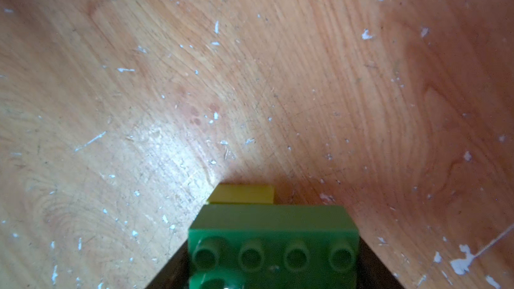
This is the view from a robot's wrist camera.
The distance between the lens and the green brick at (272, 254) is 0.073 m.
